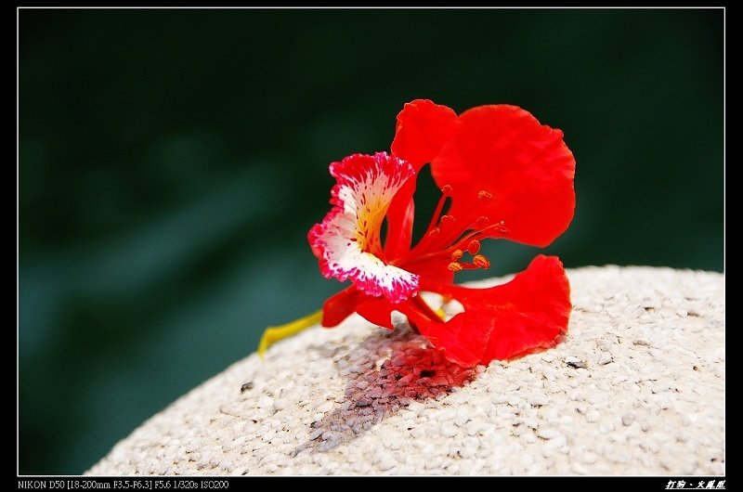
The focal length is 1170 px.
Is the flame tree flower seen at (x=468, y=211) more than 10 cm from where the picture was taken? yes
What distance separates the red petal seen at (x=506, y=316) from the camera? Approximately 33.0 cm.
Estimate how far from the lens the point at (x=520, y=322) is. 32.9 cm or so.
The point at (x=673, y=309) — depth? The camera is 34.9 cm from the point at (x=673, y=309).
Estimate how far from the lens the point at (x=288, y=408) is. Somewhere near 33.3 cm.
